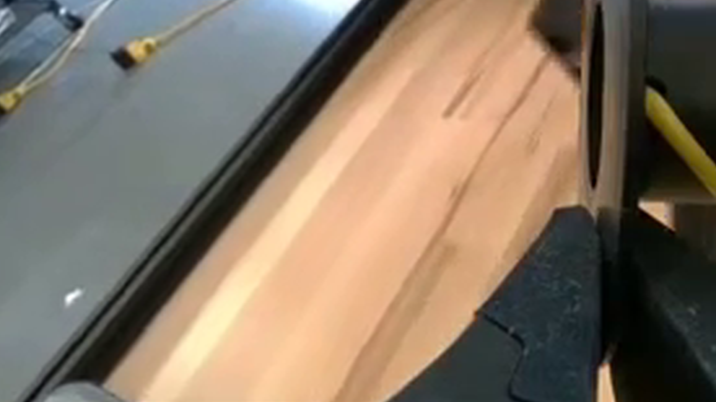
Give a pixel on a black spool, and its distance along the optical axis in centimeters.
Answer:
(709, 66), 12.7 centimeters

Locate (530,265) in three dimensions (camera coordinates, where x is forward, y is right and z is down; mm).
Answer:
(85, 18, 7)

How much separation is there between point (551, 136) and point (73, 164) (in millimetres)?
2135

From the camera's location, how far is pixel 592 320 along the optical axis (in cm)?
7.2

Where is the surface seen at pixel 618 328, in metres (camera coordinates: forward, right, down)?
(0.085, 0.027, 0.013)

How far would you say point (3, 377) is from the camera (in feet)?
6.104

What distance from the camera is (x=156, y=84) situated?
2.527 metres

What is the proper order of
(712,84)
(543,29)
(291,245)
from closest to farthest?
1. (712,84)
2. (543,29)
3. (291,245)

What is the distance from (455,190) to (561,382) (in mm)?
382

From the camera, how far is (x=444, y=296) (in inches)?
15.60

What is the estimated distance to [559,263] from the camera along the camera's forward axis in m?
0.084

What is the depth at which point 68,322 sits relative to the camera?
1.892 meters

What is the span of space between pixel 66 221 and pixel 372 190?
1857mm

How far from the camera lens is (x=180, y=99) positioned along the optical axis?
2.379m

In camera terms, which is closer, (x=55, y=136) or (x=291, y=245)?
(x=291, y=245)

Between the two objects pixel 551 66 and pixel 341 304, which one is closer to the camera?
pixel 341 304

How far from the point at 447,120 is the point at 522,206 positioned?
9.6 centimetres

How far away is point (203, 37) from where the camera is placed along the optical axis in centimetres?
260.6
